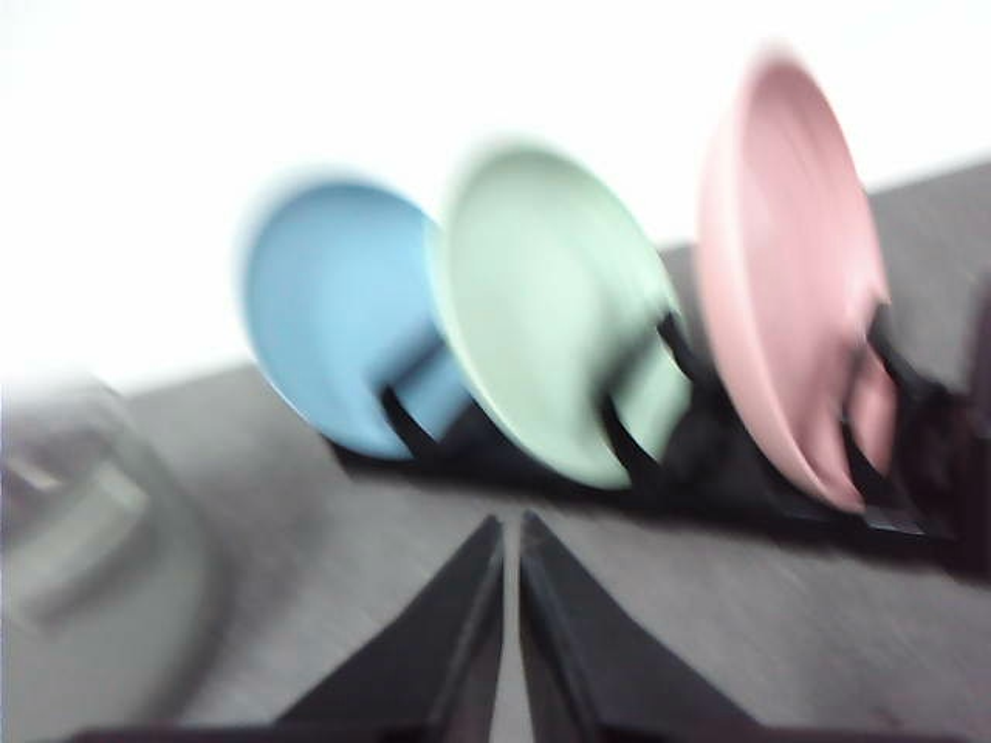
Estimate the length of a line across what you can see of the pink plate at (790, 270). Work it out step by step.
True span ≈ 18.6 cm
Edge pixels: (750, 76), (836, 507)
Apparent span = √((836 - 750)² + (507 - 76)²) = 439 px
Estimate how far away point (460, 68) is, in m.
0.644
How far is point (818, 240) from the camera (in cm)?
37.5
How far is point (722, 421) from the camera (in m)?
0.416
